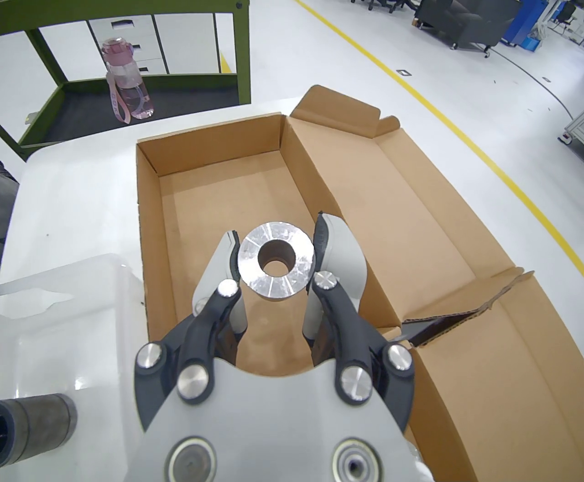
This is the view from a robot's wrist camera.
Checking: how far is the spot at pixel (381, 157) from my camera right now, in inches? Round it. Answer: 15 in
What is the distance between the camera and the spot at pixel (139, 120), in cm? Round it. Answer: 69 cm
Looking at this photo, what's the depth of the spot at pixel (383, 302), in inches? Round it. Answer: 8 in
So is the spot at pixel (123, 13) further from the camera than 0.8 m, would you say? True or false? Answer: false
